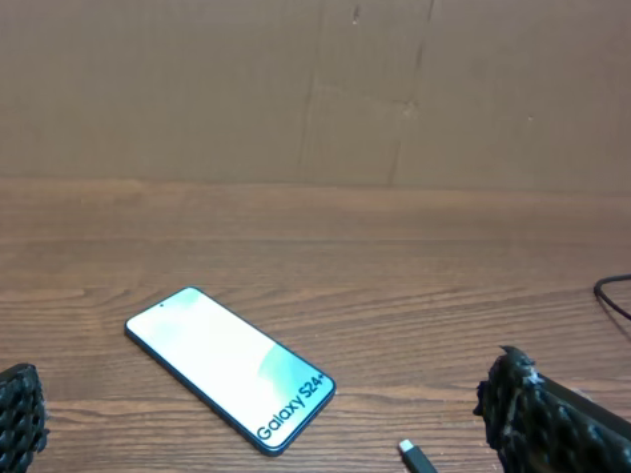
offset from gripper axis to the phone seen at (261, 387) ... right: 0.6 centimetres, down: 15.2 centimetres
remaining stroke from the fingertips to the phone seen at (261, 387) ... 14.9 centimetres
